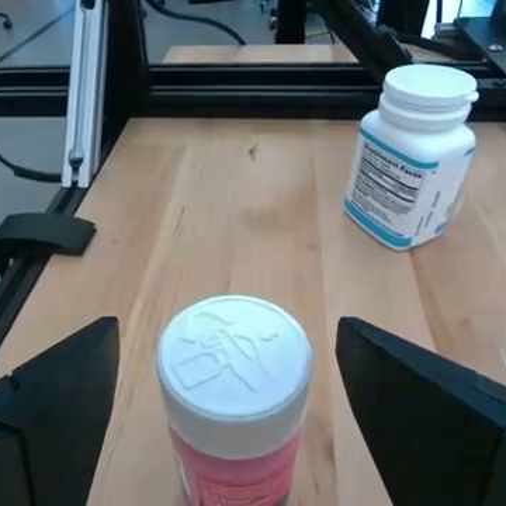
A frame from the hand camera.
Which is true of the white-capped medicine bottle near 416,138 compared with the white cap near 236,350: it is farther from the camera, or it is closer to the camera? -> Farther
To be placed on the white cap near 236,350, does the white-capped medicine bottle have to go down or up in the frame? -> Down
The white-capped medicine bottle is fixed in place; which horizontal direction should the white cap near 236,350 be shifted to reach it? -> Right
